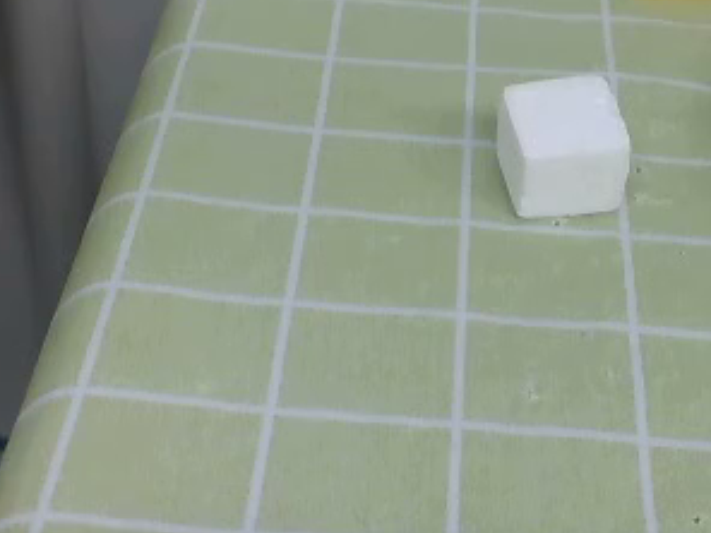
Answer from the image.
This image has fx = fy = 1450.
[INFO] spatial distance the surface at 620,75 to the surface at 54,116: 52.9 cm
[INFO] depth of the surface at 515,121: 44.5 cm
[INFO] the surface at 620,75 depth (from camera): 51.6 cm
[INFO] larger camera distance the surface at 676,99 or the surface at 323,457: the surface at 676,99
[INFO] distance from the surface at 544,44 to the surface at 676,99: 5.5 cm
